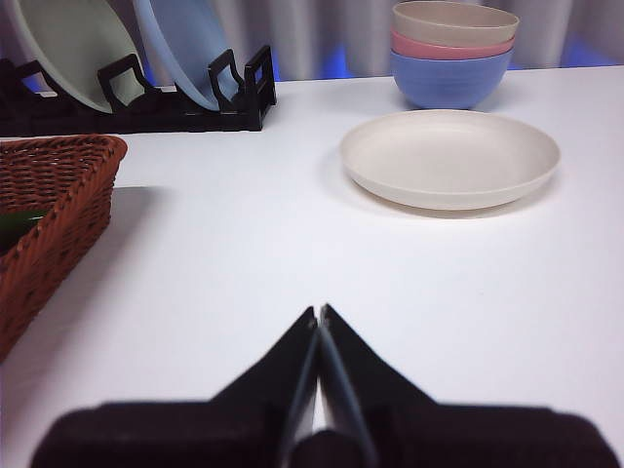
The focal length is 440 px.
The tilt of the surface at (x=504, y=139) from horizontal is 40°.
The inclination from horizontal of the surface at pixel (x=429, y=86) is 69°.
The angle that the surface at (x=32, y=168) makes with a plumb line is 21°.
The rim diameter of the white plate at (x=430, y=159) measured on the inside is 7.5 inches.
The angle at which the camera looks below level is 34°.
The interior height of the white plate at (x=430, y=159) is 1.0 inches.
